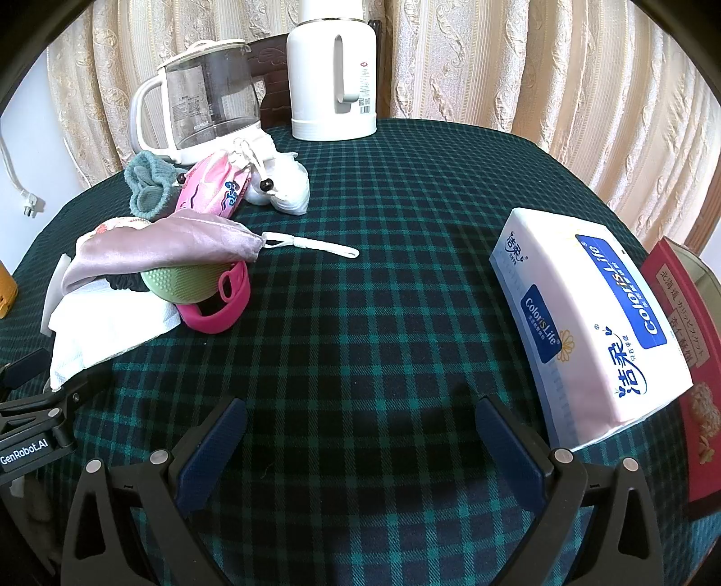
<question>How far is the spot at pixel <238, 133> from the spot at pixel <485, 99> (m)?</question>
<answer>approximately 0.518 meters</answer>
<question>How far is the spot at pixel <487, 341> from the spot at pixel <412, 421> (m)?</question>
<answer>approximately 0.058 meters</answer>
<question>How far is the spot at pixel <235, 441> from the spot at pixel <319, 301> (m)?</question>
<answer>approximately 0.084 meters</answer>
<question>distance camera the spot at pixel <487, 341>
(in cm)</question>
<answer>approximately 13.3 centimeters</answer>
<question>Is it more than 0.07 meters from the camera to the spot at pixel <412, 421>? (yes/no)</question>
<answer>yes</answer>
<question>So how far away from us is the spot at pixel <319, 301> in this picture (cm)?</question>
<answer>approximately 14.9 centimeters</answer>
